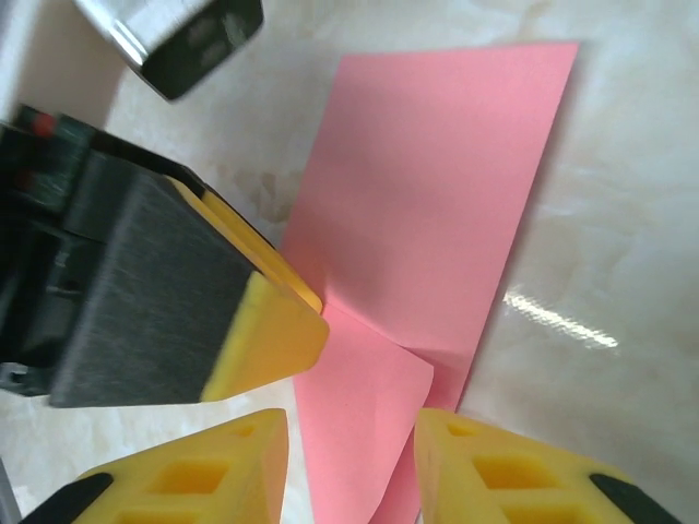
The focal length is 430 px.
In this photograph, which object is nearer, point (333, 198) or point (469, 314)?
point (469, 314)

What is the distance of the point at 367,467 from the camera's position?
14.4 cm

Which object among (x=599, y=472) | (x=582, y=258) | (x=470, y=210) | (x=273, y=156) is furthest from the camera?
(x=273, y=156)

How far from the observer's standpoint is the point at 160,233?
9.3 centimetres

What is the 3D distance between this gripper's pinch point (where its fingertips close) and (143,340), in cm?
5.0

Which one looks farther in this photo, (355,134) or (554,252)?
(355,134)

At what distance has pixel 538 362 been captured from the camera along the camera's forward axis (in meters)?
0.119

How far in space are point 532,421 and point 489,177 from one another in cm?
7.3

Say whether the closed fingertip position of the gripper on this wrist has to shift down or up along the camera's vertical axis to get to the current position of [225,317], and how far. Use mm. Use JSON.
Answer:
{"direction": "up", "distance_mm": 23}

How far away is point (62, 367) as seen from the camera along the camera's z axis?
0.091 meters

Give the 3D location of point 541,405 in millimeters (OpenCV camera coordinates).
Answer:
(53, 38, 117)

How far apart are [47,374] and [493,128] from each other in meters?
0.140

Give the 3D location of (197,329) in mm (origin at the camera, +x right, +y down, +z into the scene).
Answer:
(-35, 14, 99)

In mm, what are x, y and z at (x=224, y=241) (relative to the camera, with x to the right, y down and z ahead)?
(-29, -6, 101)

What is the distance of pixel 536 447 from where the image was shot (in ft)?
0.234

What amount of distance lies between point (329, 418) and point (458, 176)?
0.096m

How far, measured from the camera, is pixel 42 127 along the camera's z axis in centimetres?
10.5

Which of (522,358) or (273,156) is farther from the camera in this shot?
(273,156)

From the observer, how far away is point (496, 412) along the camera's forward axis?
124 mm

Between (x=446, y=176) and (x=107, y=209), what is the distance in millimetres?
100

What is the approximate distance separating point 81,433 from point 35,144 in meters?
0.222

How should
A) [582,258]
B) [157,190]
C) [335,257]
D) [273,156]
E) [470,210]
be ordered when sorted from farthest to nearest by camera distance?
[273,156]
[335,257]
[470,210]
[582,258]
[157,190]

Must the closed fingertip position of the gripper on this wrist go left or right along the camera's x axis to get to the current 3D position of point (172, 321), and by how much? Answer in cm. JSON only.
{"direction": "left", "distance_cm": 4.1}

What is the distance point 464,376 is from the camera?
5.12 inches

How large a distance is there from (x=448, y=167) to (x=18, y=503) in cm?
35.9

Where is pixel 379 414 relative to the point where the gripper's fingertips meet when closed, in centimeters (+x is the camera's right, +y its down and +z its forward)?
(0.9, 1.4, 5.1)

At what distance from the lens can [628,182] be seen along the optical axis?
0.113m
